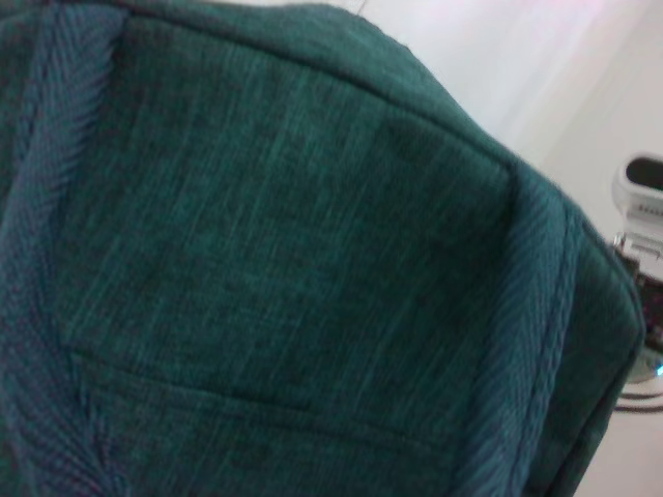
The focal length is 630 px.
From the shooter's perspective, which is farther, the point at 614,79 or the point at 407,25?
the point at 614,79

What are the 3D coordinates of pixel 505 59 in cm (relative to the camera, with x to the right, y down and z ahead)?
(28.3, -30.2, 99.9)

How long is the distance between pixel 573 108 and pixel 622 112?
0.439ft

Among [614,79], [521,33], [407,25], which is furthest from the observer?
[614,79]

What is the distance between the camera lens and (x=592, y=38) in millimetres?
1307

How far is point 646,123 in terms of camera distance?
1.54 m

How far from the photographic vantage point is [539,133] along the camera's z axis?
55.75 inches

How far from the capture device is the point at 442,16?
30.29 inches

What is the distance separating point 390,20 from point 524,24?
38.3 cm

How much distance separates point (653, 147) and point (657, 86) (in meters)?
0.15

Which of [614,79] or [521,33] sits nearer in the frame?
[521,33]

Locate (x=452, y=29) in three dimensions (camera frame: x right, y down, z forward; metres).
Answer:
(0.162, -0.283, 0.809)

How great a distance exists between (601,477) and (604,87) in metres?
0.94

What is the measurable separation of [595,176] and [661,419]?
0.59 meters

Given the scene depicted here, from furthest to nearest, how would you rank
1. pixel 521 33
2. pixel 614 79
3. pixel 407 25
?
pixel 614 79, pixel 521 33, pixel 407 25

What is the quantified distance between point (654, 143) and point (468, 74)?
0.84 metres

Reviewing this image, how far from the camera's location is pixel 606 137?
1569 millimetres

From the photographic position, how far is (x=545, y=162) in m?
1.61

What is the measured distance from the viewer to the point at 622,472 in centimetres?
146.1

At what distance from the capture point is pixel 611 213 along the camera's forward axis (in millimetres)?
1548

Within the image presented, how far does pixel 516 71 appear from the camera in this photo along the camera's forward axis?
1072 mm

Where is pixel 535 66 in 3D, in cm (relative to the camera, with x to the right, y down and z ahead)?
(37.3, -32.8, 113.0)
